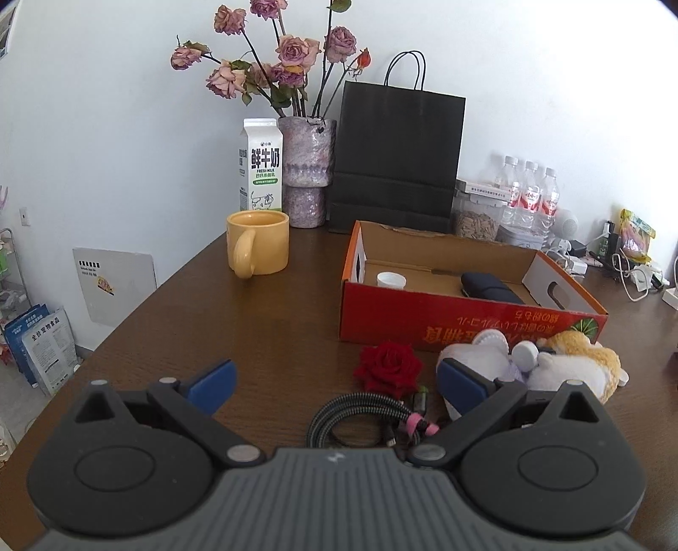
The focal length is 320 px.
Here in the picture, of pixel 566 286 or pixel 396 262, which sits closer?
pixel 566 286

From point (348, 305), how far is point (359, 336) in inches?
1.50

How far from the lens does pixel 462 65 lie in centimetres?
57.9

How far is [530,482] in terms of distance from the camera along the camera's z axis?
4.3cm

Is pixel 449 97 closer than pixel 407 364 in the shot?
No

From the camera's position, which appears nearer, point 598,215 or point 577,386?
point 577,386

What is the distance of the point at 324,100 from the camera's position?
2.075ft

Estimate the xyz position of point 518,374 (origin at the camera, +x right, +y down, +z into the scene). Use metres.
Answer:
(0.153, 0.076, 0.226)

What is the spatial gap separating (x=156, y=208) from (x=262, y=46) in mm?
538

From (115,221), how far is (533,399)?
1101 mm

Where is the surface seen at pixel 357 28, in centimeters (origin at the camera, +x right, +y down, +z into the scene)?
(4.9, -60.0, 56.5)

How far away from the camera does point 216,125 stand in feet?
2.266

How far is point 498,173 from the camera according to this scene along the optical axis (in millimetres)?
683

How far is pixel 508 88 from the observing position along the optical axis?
58.7cm

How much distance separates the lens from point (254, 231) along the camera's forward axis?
42.1 centimetres

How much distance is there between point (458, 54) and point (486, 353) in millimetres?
704

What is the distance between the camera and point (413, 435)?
207 millimetres

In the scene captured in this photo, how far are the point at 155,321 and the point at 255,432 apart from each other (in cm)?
19.9

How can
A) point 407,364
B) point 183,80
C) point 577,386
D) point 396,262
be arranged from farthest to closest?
point 183,80 > point 396,262 > point 407,364 > point 577,386

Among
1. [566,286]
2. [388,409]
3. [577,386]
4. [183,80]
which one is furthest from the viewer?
[183,80]

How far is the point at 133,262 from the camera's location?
883 mm

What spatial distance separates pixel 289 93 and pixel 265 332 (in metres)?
0.476

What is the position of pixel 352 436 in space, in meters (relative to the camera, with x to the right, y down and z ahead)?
(0.012, 0.117, 0.222)
